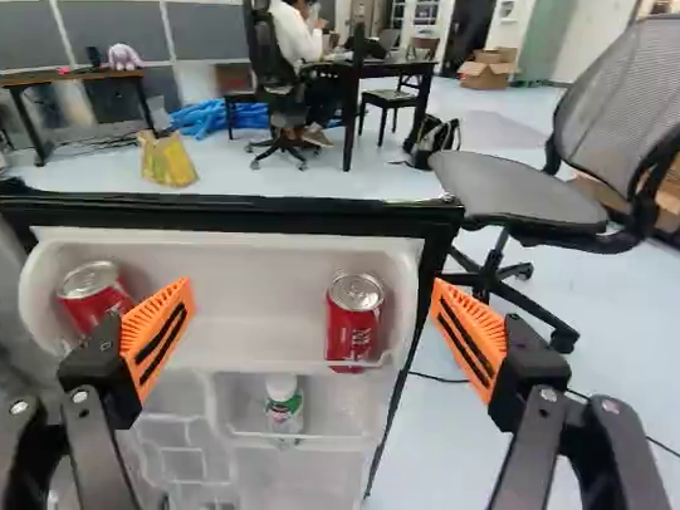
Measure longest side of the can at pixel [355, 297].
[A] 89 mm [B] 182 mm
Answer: [A]
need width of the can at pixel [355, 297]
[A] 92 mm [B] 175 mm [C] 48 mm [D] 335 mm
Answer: [C]
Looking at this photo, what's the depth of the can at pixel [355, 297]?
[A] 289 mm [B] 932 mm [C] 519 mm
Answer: [A]
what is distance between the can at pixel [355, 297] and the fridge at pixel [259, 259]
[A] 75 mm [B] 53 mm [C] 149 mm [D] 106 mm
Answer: [D]
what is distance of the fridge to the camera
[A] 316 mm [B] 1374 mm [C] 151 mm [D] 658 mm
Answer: [A]
